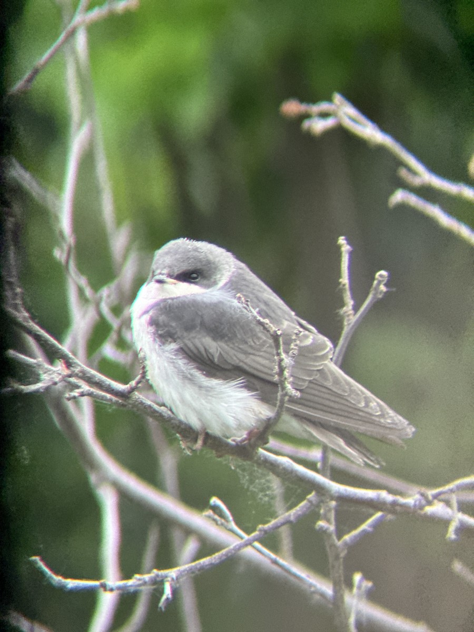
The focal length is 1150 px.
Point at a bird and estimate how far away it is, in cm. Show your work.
Location: (244, 359)
Edges: (142, 285), (401, 445)
Span in pixels = √((401 - 142)² + (445 - 285)²) = 304 px
Physical span ≈ 11.5 cm
Distance from the camera = focal length × physical span / span in pixels = 1150 × 11.5 / 304 = 43.5 cm
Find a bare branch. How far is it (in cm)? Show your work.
Location: (360, 314)
Edges: (332, 361), (386, 272)
Span in pixels = √((386 - 332)² + (361 - 272)²) = 104 px
Physical span ≈ 3.7 cm
Distance from the camera = focal length × physical span / span in pixels = 1150 × 3.7 / 104 = 40.9 cm
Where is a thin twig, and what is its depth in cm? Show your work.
Location: (265, 552)
Edges: (209, 502), (331, 594)
Span in pixels = √((331 - 209)² + (594 - 502)²) = 153 px
Physical span ≈ 5.3 cm
Distance from the camera = focal length × physical span / span in pixels = 1150 × 5.3 / 153 = 39.8 cm
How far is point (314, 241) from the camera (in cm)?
47.7
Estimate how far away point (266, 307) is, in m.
0.433
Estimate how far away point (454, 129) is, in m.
0.451
